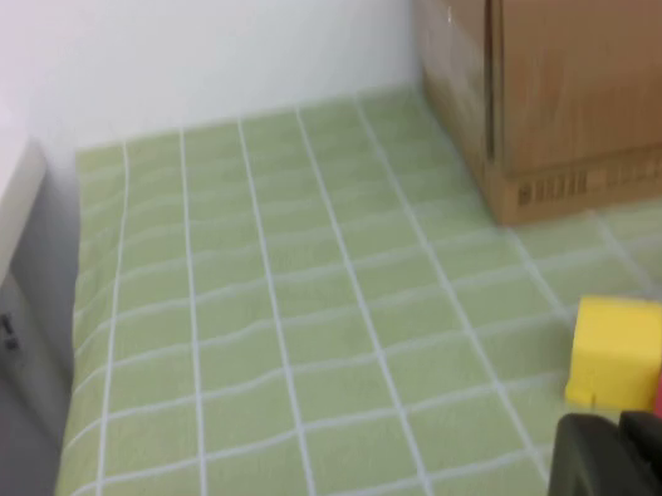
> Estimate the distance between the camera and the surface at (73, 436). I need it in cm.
The distance between the lens and the surface at (73, 436) is 38.2 centimetres.
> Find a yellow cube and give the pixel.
(617, 352)
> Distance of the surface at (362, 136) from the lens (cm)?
The depth of the surface at (362, 136) is 57.9 centimetres.
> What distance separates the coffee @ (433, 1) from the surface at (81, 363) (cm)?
I can't spot any coffee.
